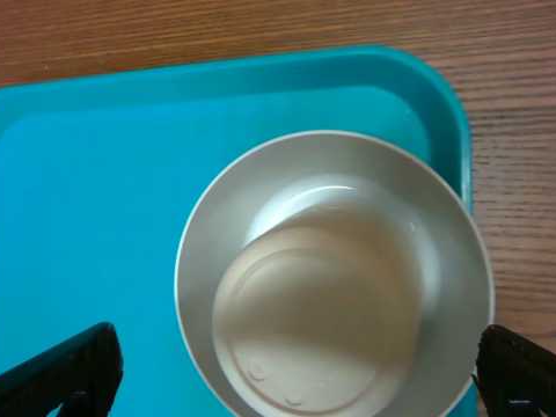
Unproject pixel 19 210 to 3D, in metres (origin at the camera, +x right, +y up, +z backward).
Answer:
(-0.165, -0.001, -0.248)

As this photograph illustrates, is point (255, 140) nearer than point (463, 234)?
No

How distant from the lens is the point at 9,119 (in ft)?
0.814

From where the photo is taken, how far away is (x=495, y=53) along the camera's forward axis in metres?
0.167

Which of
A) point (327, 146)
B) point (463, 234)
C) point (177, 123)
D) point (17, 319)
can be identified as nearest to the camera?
point (463, 234)

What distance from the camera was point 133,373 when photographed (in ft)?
0.718

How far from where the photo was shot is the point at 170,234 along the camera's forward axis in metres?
0.214

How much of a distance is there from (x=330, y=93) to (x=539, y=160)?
0.101 m

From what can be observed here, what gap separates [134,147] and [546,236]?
0.710ft

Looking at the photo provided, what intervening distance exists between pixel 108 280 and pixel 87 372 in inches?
6.07

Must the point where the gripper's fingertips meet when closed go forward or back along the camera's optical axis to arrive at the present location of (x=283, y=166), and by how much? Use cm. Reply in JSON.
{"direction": "forward", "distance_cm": 6.3}

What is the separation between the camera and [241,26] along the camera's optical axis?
20.6 cm

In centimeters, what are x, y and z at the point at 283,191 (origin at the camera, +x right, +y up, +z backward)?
(0.3, 0.7, -16.6)

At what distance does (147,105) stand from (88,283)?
11.1 cm

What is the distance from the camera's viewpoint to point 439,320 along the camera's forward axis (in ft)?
0.453

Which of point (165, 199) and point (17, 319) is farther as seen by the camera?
point (17, 319)

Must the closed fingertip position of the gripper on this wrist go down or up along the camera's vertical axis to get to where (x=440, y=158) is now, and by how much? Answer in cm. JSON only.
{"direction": "up", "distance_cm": 5.7}

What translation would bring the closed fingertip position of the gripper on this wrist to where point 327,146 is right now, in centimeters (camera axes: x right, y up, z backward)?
(1.5, 5.9, -5.5)

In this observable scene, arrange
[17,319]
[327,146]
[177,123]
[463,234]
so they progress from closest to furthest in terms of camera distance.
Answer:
[463,234] → [327,146] → [177,123] → [17,319]

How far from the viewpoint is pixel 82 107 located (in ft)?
0.764

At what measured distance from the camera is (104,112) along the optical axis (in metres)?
0.229

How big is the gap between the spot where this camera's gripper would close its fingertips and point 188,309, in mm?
72

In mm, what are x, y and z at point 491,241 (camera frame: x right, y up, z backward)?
(97, -15, -165)

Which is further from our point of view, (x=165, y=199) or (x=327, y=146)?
(x=165, y=199)

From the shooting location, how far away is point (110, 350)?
9.3 cm

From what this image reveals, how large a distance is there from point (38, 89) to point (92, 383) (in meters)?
0.208

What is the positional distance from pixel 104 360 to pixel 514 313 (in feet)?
0.537
